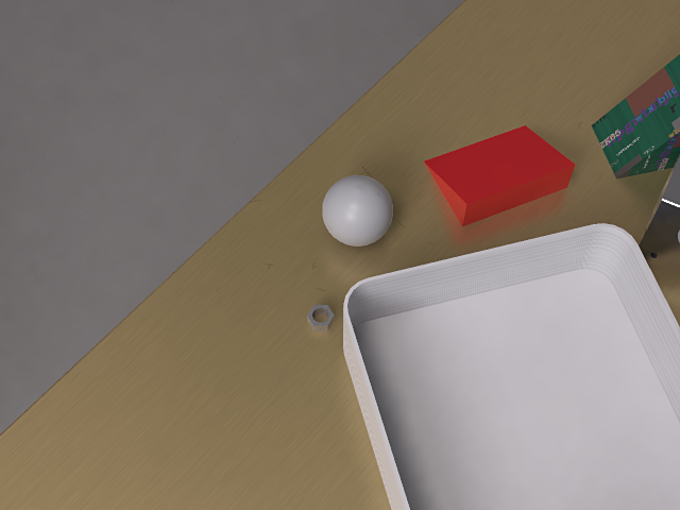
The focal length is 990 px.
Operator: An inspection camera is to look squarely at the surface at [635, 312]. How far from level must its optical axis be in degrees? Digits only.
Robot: 0
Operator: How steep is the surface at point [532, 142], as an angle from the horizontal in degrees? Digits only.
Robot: 24
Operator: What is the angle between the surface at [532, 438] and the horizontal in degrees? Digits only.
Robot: 0
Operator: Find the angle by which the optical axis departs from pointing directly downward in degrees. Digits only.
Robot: 31
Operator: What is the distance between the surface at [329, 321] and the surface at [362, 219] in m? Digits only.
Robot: 0.06
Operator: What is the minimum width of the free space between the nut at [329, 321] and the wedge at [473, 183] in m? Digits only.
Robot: 0.10
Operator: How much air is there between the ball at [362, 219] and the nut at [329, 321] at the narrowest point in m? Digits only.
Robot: 0.04
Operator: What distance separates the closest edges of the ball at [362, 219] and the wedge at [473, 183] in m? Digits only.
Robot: 0.04
